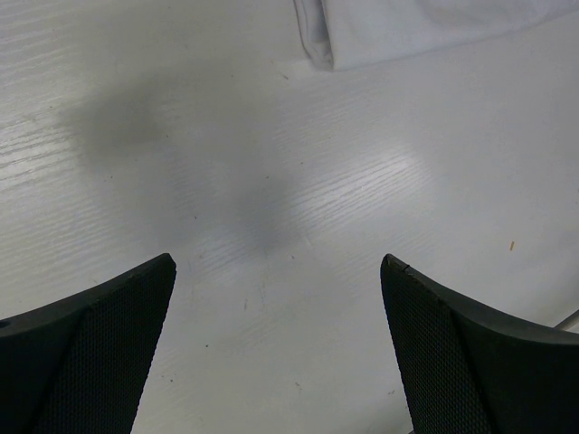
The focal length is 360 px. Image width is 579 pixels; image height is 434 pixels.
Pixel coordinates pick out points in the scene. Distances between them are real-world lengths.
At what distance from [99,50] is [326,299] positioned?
0.229m

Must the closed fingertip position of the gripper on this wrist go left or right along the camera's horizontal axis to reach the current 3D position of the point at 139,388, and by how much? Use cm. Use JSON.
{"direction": "left", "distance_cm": 4.3}

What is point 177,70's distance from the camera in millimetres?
197

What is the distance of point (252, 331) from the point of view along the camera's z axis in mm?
274

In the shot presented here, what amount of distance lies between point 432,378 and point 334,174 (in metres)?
0.182

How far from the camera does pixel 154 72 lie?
0.193m

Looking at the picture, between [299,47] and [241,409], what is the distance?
0.280m

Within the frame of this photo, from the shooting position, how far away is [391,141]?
10.66 inches

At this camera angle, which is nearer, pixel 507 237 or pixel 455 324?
pixel 455 324

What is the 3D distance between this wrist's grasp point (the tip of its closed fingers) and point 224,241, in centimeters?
9.9

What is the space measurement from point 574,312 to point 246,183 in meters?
0.515

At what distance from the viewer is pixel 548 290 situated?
17.30 inches

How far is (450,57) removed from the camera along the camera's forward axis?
26.9cm

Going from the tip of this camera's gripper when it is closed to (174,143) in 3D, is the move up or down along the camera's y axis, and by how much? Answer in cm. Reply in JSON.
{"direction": "up", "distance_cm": 6.2}

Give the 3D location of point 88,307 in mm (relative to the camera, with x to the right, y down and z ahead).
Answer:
(-51, 22, 88)

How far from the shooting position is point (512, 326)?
0.075 meters

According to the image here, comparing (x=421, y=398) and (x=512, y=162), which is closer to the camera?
(x=421, y=398)

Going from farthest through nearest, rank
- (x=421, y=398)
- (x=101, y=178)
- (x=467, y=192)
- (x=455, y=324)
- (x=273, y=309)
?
1. (x=467, y=192)
2. (x=273, y=309)
3. (x=101, y=178)
4. (x=421, y=398)
5. (x=455, y=324)

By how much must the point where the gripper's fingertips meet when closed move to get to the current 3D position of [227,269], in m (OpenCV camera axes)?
(-0.037, 0.018, 0.099)

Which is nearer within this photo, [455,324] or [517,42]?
[455,324]

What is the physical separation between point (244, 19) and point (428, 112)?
0.156m

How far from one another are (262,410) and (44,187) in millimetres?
242

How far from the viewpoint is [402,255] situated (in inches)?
12.32

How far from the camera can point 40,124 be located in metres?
0.179

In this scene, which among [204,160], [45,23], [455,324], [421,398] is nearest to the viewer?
[455,324]

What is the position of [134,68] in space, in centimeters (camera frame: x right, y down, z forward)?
(-8.3, -8.1, 18.9)

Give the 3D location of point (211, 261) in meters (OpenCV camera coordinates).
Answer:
(-0.053, 0.028, 0.242)
